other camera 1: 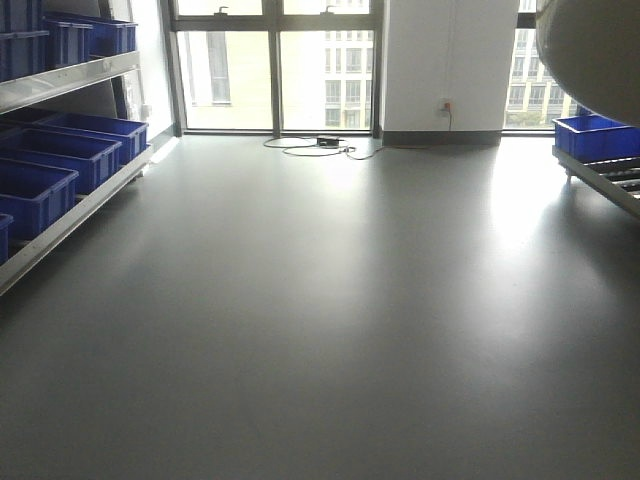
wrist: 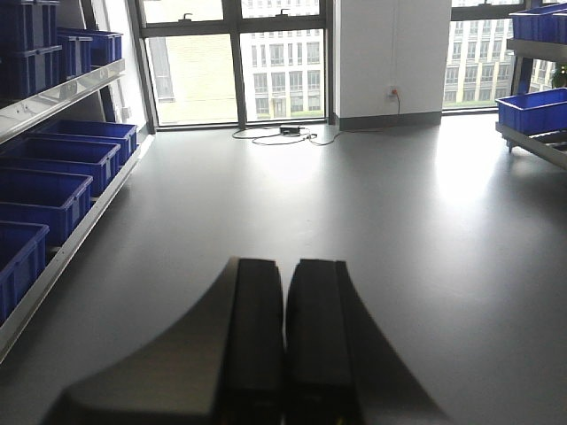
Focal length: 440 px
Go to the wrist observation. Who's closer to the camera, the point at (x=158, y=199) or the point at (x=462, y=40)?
The point at (x=158, y=199) sits closer.

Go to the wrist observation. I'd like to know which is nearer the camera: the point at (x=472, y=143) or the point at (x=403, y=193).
The point at (x=403, y=193), by the look of it.

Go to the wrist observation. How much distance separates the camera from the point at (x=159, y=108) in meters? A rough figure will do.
Close to 3.8 metres.

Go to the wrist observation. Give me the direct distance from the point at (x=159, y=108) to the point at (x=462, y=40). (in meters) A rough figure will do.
It comes to 2.7 metres.

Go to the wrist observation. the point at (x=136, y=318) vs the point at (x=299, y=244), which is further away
The point at (x=299, y=244) is further away.

